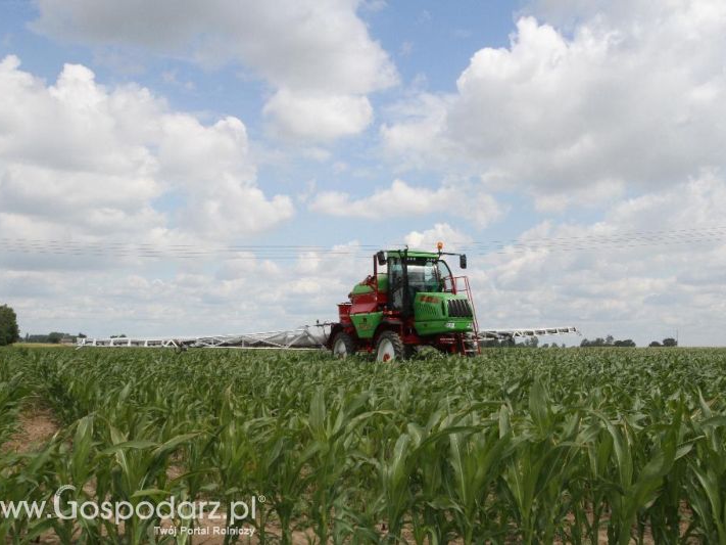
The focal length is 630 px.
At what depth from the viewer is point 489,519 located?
341 centimetres

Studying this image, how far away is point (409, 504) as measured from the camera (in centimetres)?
331

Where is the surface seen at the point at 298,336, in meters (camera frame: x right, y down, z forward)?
(-3.56, 3.57, 34.83)

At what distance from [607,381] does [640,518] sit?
584 centimetres

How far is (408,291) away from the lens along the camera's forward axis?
16212 millimetres

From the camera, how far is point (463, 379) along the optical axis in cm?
863

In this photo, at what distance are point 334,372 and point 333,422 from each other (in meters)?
5.69

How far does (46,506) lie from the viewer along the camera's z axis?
354 cm

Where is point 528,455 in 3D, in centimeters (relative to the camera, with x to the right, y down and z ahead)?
(86, 95, 328)

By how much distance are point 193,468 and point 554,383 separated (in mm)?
5645

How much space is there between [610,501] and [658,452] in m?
0.36

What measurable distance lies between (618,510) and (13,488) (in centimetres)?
321

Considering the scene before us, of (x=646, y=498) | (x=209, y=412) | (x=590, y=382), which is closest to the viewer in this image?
(x=646, y=498)

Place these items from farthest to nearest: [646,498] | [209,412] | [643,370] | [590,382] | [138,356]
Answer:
[138,356] > [643,370] > [590,382] > [209,412] > [646,498]

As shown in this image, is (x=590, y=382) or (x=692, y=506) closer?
(x=692, y=506)

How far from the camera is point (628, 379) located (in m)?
10.1

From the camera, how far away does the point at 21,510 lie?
3448 mm

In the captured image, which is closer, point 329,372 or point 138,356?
point 329,372

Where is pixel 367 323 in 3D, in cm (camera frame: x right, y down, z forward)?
(11, 142, 1744)

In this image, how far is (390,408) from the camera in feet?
17.9

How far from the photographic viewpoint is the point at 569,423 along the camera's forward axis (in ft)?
12.1

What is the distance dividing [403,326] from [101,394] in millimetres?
9368

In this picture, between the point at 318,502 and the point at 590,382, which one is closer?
the point at 318,502
